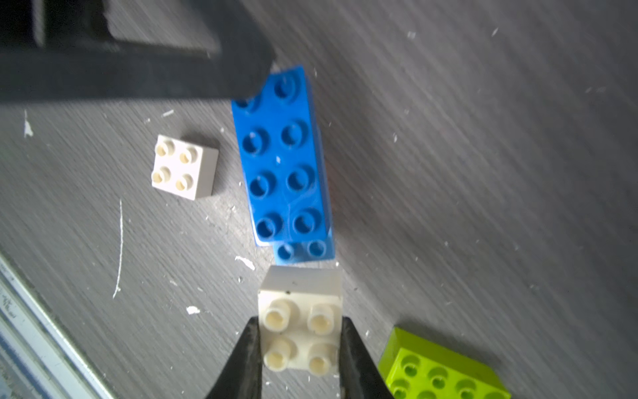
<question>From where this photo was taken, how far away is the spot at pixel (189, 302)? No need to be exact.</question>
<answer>17 centimetres.</answer>
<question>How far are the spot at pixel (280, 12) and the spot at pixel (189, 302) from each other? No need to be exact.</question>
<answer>20 centimetres.</answer>
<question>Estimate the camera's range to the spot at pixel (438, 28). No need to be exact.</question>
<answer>12 centimetres.</answer>
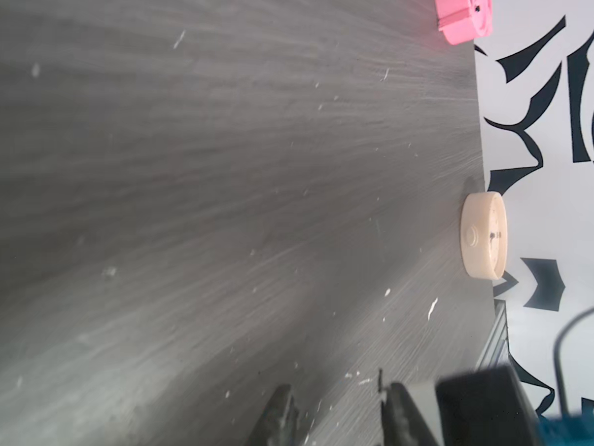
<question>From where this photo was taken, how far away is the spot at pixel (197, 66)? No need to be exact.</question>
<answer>17 centimetres.</answer>
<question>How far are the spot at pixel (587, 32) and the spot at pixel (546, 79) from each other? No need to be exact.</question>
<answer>8 centimetres.</answer>
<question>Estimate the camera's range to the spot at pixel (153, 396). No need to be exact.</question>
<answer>15 centimetres.</answer>
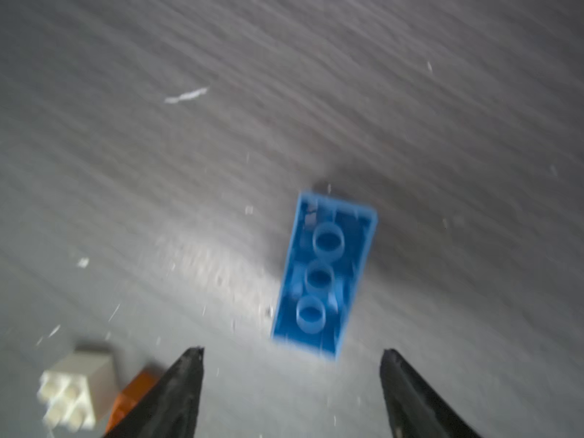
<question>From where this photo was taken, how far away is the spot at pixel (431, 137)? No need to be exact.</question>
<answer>10 centimetres.</answer>
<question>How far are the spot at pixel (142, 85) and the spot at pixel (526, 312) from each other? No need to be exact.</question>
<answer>21 centimetres.</answer>
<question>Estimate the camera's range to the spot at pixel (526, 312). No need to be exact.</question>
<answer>11 centimetres.</answer>
